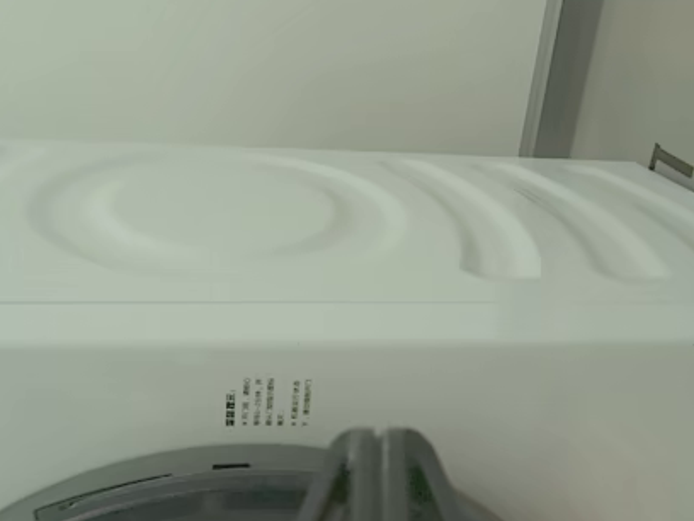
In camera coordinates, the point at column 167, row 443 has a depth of 440 mm.
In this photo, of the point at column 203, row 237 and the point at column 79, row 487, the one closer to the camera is the point at column 79, row 487.
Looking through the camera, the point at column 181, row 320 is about 446 mm away.
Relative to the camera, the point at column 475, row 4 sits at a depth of 975 mm.
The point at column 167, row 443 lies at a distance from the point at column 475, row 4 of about 687 mm.
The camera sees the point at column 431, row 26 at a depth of 979 mm.
